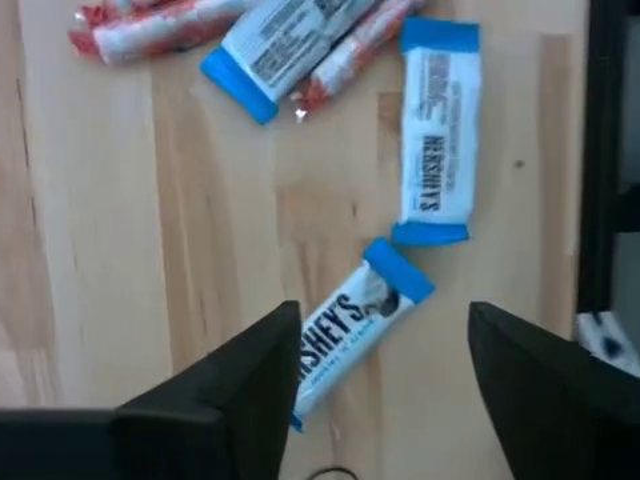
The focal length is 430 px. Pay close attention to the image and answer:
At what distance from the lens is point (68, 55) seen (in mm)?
166

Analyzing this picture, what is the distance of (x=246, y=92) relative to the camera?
16.7cm

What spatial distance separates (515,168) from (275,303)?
0.123m

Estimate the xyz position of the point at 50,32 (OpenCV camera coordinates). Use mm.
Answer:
(-99, -76, 165)

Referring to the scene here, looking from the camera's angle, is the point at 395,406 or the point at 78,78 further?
the point at 395,406

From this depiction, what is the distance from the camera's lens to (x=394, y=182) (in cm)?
18.5

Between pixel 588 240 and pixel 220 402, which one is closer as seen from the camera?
pixel 220 402

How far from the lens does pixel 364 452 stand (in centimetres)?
19.9

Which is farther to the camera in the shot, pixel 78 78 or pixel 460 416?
pixel 460 416

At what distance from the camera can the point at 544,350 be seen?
75 millimetres

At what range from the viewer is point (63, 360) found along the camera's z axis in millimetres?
179

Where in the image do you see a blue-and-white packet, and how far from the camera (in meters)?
(358, 320), 0.184 meters

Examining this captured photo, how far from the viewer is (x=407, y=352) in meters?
0.196

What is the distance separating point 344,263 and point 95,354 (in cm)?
10.9

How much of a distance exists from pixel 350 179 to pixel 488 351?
10.7 cm

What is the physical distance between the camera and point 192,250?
180 mm

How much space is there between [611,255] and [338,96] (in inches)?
5.99

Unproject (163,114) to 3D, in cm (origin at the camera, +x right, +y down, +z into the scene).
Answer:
(-6.1, -4.9, 17.2)
